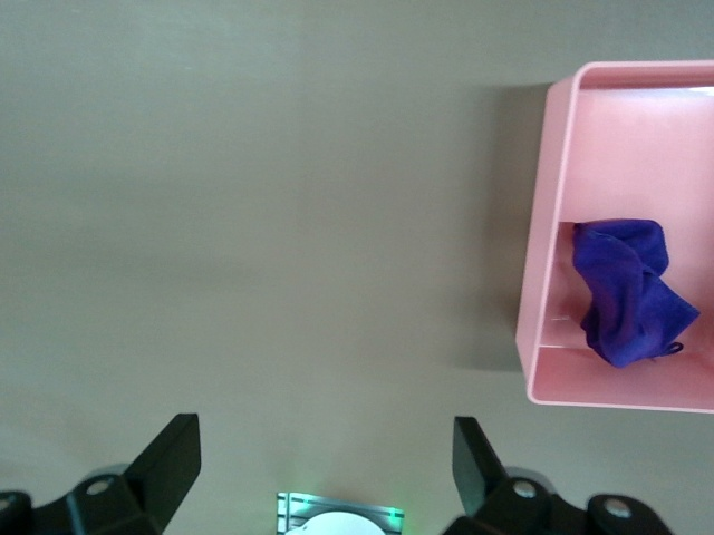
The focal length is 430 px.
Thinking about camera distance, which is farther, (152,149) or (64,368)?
(64,368)

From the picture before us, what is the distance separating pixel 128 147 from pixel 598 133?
515mm

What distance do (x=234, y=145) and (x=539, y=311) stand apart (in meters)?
0.368

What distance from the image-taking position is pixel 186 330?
1.892 ft

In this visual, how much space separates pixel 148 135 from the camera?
0.488m

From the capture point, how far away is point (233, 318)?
1.844 feet

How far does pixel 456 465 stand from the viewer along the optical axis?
5.62 inches

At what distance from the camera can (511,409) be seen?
568 millimetres

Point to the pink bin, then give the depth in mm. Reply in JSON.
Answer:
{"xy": [541, 290], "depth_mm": 417}

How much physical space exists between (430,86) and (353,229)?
0.569 feet

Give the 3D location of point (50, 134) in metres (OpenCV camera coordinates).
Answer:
(-0.361, -0.158, 0.499)

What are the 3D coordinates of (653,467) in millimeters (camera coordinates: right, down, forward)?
(396, 268, 577)

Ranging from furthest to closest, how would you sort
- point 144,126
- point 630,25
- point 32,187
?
point 32,187 > point 144,126 > point 630,25

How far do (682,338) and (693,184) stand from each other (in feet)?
0.611

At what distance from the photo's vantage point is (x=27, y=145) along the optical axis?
0.507 metres

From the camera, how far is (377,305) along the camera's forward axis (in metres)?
0.535

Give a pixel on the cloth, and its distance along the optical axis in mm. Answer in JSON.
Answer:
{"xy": [625, 290], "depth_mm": 447}

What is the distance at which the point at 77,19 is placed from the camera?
0.452 metres

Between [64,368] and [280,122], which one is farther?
[64,368]
